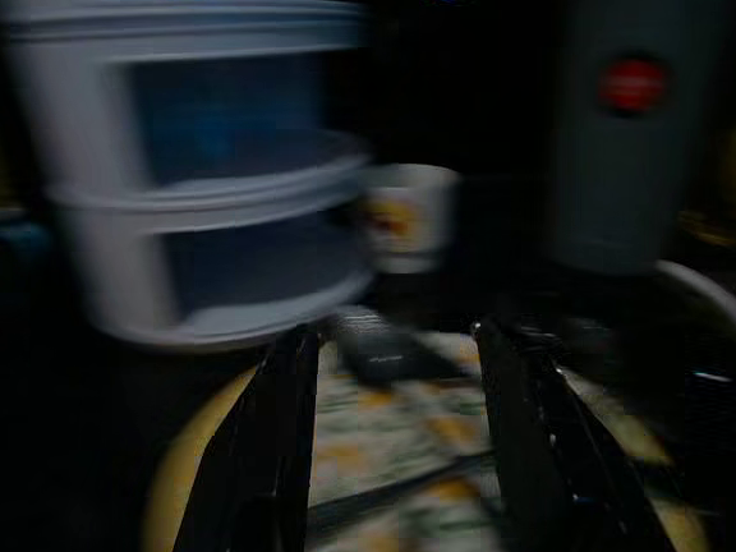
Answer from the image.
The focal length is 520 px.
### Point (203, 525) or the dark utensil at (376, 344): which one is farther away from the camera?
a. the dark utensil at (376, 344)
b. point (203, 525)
a

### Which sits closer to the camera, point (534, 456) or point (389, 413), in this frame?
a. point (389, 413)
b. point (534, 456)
b

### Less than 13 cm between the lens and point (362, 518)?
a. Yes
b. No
b

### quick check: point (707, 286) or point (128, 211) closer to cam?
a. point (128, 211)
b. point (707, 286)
a

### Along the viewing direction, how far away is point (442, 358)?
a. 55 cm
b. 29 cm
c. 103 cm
b

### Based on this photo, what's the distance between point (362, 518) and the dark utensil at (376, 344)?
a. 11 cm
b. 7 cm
a

